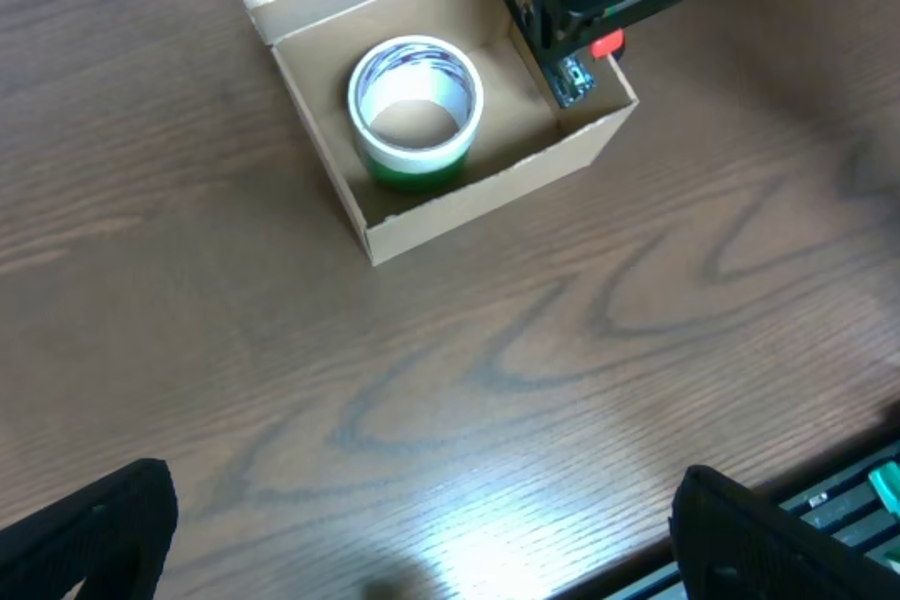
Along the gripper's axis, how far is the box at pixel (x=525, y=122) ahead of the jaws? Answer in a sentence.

The axial distance from the jaws to the box at pixel (x=525, y=122) is 385 millimeters.

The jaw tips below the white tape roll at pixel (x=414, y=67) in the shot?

Yes.

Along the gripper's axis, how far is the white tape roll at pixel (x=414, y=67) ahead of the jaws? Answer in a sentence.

The axial distance from the jaws to the white tape roll at pixel (x=414, y=67) is 351 millimeters.

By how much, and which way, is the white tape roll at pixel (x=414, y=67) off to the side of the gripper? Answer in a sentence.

To be in line with the white tape roll at pixel (x=414, y=67), the fingertips should slide 5 millimeters left.

